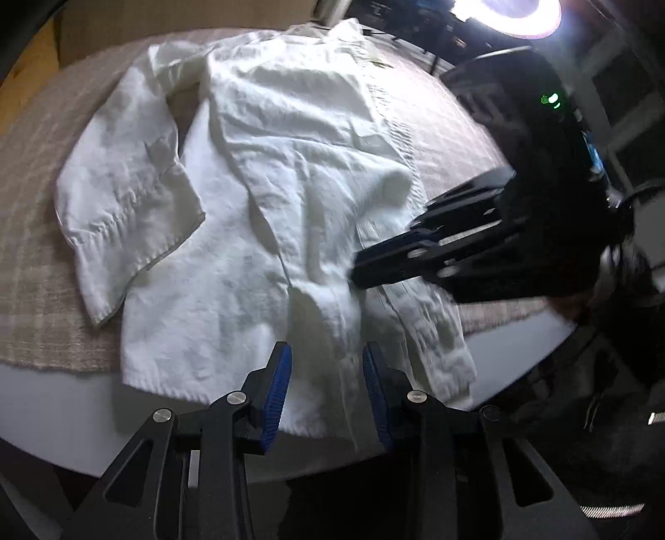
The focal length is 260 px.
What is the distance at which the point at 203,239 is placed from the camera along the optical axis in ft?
0.52

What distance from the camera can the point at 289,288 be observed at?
164 millimetres

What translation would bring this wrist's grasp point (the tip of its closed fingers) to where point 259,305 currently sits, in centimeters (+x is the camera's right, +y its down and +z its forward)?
(-4.4, -1.8, 2.7)

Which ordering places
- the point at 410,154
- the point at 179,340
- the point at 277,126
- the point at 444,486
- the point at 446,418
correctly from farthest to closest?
the point at 410,154 → the point at 277,126 → the point at 179,340 → the point at 446,418 → the point at 444,486

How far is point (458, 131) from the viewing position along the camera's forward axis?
0.39 metres

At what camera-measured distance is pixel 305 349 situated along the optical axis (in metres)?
0.16

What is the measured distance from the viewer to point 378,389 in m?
0.09

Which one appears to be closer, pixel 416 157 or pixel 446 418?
pixel 446 418

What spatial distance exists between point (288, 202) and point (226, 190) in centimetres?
4.9

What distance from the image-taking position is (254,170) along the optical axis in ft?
0.60

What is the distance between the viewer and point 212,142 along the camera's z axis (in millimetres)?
180

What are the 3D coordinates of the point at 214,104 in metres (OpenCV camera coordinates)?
(-0.108, -0.163, 0.179)

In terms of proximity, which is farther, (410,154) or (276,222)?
(410,154)

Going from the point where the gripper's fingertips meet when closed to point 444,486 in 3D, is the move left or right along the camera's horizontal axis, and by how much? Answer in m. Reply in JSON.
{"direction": "right", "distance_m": 0.028}

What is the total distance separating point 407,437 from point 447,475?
0.068ft

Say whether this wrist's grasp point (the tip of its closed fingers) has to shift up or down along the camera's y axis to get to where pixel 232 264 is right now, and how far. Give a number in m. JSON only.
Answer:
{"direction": "up", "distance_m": 0.045}

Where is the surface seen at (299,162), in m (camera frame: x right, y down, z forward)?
(-0.026, -0.099, 0.199)

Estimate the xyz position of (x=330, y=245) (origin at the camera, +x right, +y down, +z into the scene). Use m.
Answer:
(0.000, -0.025, 0.183)

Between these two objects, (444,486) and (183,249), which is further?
(183,249)

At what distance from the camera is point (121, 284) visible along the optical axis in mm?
125

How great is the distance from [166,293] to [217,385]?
0.07 m

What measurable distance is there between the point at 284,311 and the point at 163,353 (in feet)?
0.28

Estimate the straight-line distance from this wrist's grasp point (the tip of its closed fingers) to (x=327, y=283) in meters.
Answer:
0.05

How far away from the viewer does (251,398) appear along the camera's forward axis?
0.08 metres

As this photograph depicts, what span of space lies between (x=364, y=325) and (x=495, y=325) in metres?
0.20

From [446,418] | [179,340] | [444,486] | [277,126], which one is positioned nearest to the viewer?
[444,486]

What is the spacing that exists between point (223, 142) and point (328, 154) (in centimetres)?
9.3
